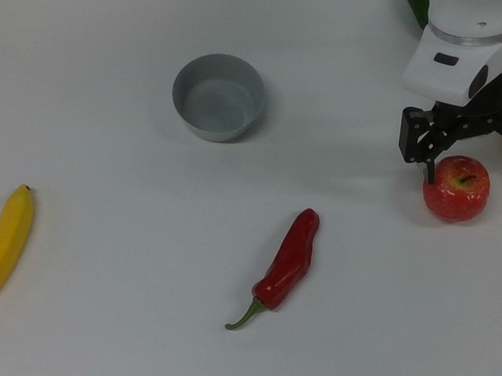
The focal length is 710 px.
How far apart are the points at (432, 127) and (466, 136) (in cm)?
3.7
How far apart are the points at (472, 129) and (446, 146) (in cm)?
3.2
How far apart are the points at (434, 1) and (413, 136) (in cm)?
15.6
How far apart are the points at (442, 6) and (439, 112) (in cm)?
13.5
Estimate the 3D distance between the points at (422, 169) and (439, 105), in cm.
9.2
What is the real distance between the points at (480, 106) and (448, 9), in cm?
11.6
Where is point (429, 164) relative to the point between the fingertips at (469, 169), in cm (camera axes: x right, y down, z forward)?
-5.3, -0.6, -2.7
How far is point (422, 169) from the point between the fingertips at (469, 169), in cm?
6.0
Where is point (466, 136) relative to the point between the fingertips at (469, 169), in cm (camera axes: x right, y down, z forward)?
-1.9, -3.6, -5.2
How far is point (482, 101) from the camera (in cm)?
69.7
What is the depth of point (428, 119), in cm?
75.0
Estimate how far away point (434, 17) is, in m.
0.662
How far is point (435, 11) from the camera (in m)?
0.656
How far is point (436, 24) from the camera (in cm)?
66.1
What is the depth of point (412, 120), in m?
0.746
